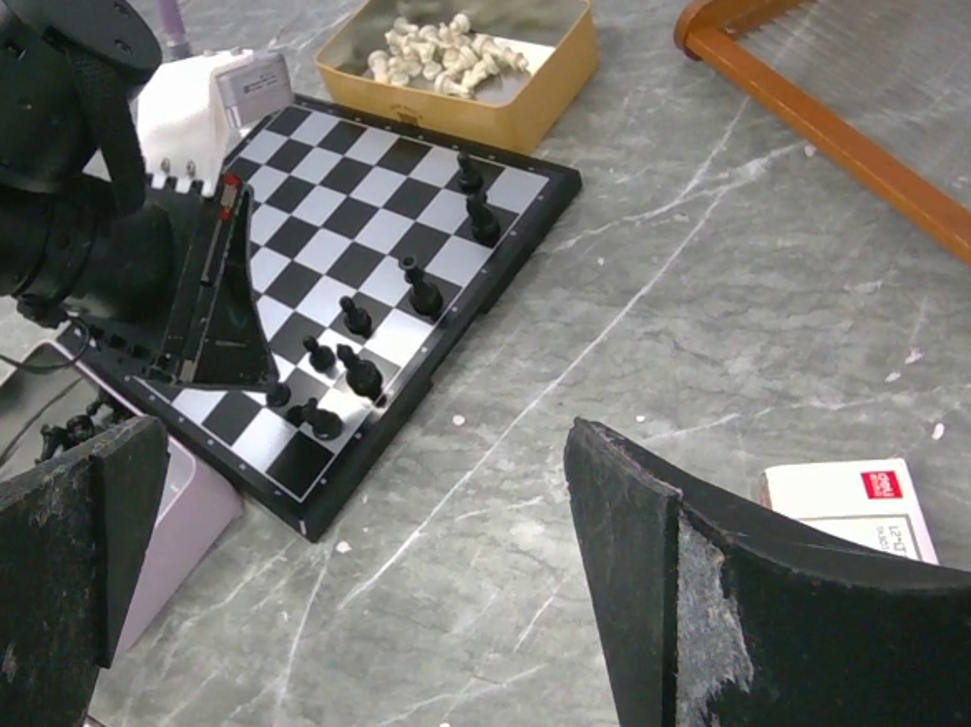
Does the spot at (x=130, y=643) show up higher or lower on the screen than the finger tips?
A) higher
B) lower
B) lower
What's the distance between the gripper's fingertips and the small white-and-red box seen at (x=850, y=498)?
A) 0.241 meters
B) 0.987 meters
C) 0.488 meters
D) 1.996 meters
A) 0.241 meters
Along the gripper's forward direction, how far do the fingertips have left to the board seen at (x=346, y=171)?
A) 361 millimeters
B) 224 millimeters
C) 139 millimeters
A) 361 millimeters
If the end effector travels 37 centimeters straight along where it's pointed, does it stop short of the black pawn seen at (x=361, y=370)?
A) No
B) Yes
A) No
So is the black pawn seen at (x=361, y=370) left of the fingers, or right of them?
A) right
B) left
B) left
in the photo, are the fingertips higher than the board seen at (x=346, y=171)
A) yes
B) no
B) no
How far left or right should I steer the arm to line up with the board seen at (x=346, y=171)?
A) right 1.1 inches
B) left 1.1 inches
B) left 1.1 inches
